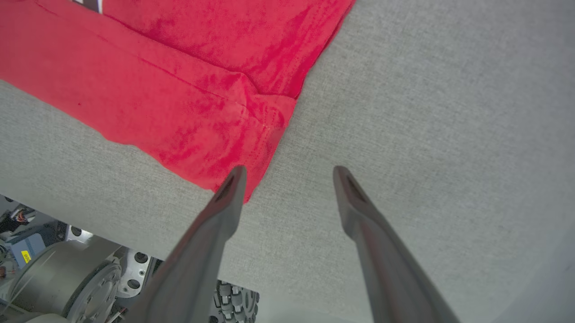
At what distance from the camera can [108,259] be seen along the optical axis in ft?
1.219

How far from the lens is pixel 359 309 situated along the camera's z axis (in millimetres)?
211

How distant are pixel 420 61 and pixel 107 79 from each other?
0.720ft

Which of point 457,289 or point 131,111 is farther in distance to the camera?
point 457,289

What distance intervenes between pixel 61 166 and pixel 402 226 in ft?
0.964

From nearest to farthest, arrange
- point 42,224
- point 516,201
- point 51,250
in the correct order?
point 516,201, point 51,250, point 42,224

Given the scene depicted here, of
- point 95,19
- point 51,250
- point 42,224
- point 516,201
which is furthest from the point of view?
point 42,224

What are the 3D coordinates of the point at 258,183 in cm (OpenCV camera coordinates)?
(-2.1, 1.9, 16.6)

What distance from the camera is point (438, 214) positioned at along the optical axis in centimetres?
18.0

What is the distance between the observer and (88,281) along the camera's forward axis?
33.2cm

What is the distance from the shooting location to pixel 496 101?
0.157 meters

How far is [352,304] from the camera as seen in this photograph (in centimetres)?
20.9

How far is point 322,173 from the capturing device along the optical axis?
0.170 meters

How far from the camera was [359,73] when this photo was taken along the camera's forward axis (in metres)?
0.151

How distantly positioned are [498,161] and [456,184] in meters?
0.038

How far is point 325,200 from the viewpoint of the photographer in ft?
0.578

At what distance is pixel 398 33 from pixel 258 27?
0.308 ft

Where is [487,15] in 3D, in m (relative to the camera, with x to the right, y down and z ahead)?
(0.140, -0.099, 0.144)

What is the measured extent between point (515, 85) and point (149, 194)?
299 millimetres

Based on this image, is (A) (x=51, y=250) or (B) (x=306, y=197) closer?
(B) (x=306, y=197)

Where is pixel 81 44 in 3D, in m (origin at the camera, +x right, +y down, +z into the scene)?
(-0.140, -0.078, 0.143)

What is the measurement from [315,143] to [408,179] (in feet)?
0.263

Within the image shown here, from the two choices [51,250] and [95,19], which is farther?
[51,250]
